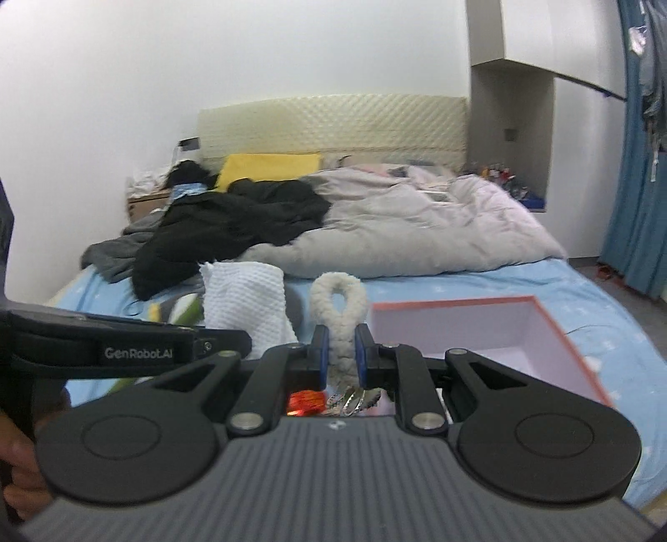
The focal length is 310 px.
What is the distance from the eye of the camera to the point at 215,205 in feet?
2.664

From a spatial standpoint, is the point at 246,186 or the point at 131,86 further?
the point at 131,86

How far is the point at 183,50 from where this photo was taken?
1.693 m

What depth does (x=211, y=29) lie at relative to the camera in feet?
5.380

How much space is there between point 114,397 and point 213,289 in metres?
0.159

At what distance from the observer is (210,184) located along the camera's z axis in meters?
1.866

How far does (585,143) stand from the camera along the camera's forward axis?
55.12 inches

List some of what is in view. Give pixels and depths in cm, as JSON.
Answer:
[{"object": "open box", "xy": [479, 329], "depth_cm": 51.6}, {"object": "rumpled pale duvet", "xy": [408, 224], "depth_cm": 85.6}, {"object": "yellow pillow", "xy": [267, 164], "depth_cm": 184.5}]

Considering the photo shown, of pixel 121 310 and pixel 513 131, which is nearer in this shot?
pixel 121 310

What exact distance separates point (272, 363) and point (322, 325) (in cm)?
6.2

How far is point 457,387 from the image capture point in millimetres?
76

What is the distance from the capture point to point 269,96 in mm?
1872

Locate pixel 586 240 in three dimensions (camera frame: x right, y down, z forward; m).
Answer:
(1.794, -0.130, 1.715)

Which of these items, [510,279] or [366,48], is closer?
[510,279]

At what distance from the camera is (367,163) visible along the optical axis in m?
1.906

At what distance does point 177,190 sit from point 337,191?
1.171m

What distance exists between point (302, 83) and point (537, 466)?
7.167 feet

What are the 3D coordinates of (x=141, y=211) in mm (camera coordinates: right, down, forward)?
(-1337, -322, 1773)
